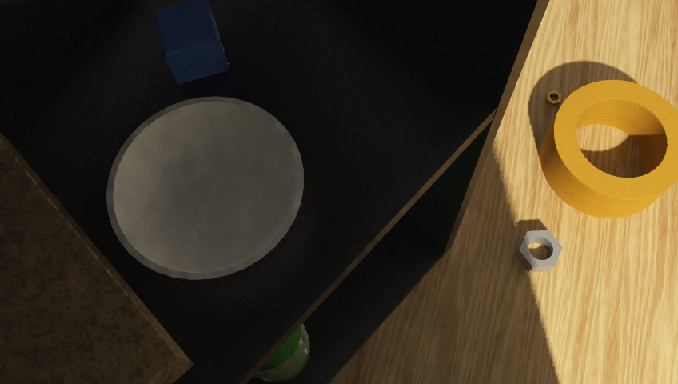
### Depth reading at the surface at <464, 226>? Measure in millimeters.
I'd estimate 586 mm.

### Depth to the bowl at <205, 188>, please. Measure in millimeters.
Looks like 315 mm.

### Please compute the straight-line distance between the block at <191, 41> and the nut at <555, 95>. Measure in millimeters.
Roughly 417 mm in a straight line.

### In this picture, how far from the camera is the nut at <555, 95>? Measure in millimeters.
628 mm.

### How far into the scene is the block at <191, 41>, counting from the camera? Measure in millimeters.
Approximately 319 mm.

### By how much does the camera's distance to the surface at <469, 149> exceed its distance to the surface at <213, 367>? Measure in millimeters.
I'd say 98 mm.

